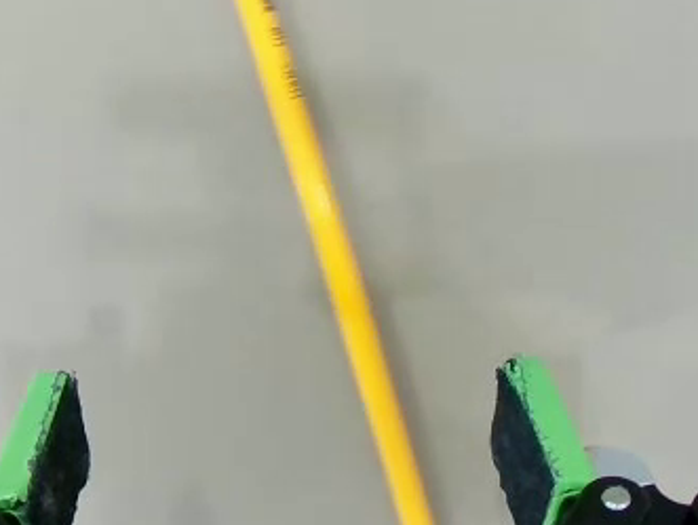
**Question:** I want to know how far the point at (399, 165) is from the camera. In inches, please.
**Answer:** 7.2 in

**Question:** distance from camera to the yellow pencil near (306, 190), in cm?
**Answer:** 18.1 cm

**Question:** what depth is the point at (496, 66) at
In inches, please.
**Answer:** 7.0 in

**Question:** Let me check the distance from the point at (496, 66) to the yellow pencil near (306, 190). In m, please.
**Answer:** 0.055 m

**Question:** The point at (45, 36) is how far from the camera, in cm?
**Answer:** 18.4 cm

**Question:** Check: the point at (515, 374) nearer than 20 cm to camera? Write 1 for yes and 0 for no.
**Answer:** 1

